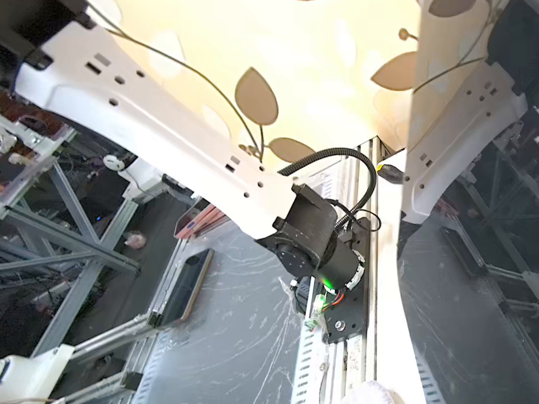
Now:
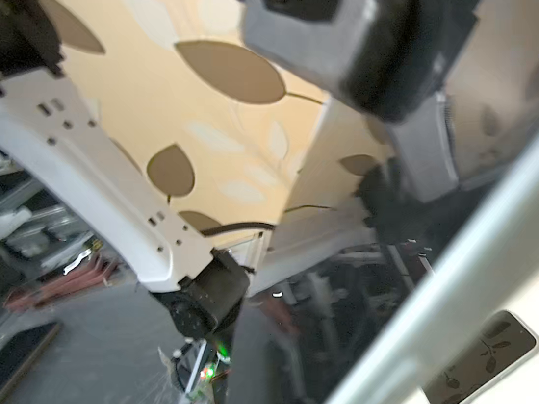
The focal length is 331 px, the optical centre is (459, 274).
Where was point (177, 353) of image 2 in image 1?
[294, 282]
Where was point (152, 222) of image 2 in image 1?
[230, 168]
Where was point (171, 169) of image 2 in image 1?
[256, 96]
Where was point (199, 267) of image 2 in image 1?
[286, 207]
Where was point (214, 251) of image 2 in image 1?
[295, 188]
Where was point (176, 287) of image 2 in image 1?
[272, 230]
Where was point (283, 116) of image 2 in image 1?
[343, 9]
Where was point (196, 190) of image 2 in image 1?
[282, 115]
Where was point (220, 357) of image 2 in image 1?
[327, 289]
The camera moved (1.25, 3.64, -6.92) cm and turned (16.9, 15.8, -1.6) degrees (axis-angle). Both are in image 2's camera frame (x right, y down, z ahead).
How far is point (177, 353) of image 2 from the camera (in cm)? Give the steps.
In image 1: (294, 282)
Lens distortion: small
With the camera's turn undone = (294, 282) rotated by (-16.9, -15.8, 1.6) degrees = (140, 390)
Disparity in x = 140 - 177 = -37 px
Pixels from centre = 140 - 459 = -319 px
Depth = (focal length * move right - pixels from centre * move ahead) / disparity = (331 * 1.25 - (-319) * (-6.92)) / (-37) = (413.75 - 2207.48) / (-37) = -1793.73 / (-37) = 48.5 cm
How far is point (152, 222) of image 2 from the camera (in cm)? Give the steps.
In image 1: (230, 168)
Lens distortion: small, but non-square pixels can throw off triangulation
Estimated depth: about 32.9 cm
